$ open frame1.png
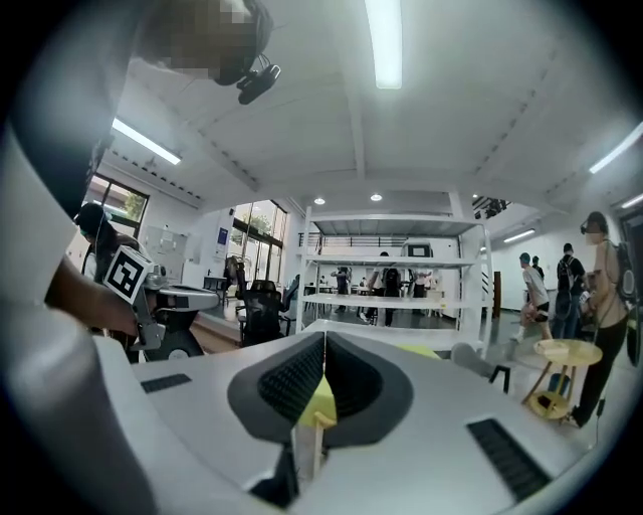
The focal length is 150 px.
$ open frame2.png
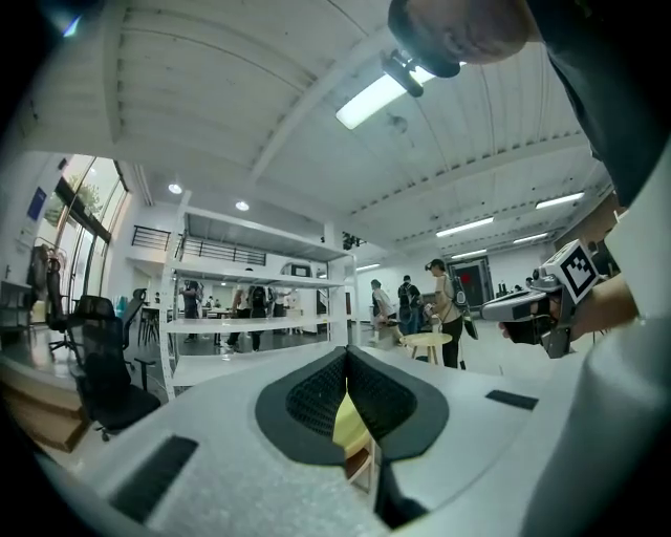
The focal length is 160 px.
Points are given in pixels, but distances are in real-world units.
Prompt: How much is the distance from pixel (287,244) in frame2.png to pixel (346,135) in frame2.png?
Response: 1.39m

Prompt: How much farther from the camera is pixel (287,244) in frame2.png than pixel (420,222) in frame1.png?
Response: 0.31m

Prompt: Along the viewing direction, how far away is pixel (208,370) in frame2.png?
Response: 0.92m

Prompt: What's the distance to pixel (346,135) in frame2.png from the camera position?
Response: 1.43m

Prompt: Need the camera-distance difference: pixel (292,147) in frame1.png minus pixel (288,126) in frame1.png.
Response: 0.34m

